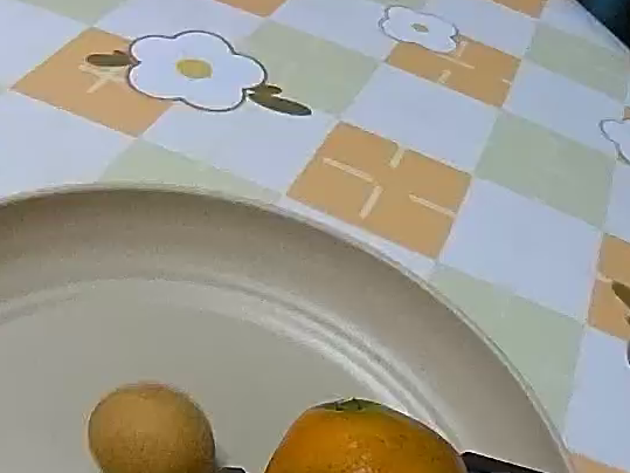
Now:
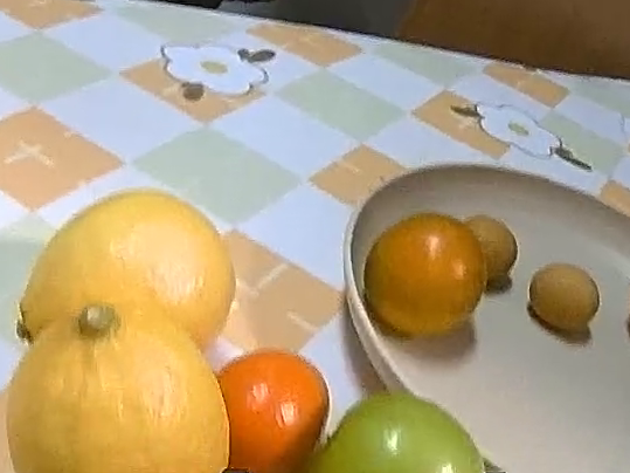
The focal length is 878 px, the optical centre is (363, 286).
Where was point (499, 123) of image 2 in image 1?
[165, 62]
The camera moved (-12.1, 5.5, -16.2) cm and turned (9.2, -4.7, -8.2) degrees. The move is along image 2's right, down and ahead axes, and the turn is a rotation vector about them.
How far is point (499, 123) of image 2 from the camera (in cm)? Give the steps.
Match in image 1: (165, 62)
Lens distortion: too large to triangulate
Estimated depth: about 50.9 cm
